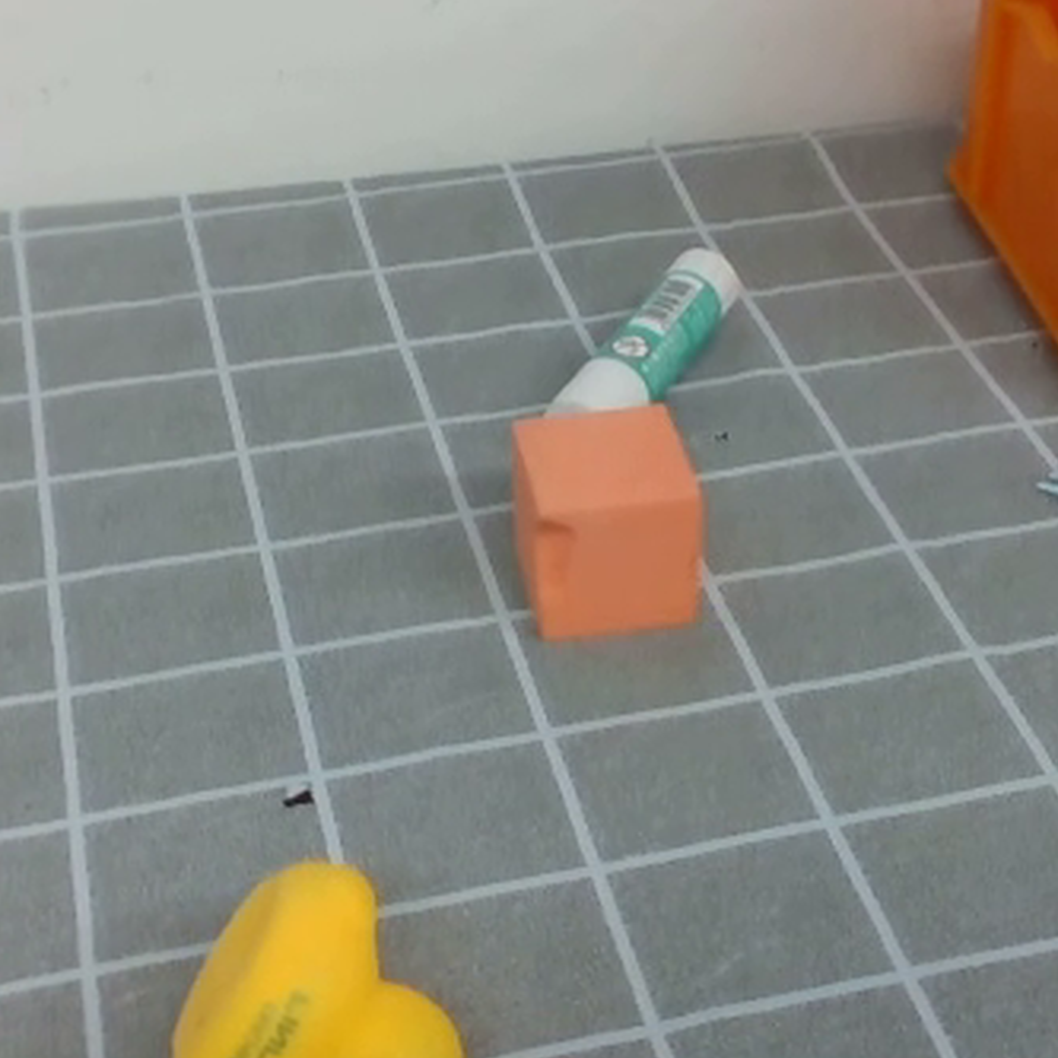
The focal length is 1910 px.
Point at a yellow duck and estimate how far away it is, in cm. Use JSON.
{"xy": [297, 1030], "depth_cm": 30.9}
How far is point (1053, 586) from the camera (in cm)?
44.9
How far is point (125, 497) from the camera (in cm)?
47.9
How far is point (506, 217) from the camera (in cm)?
58.6
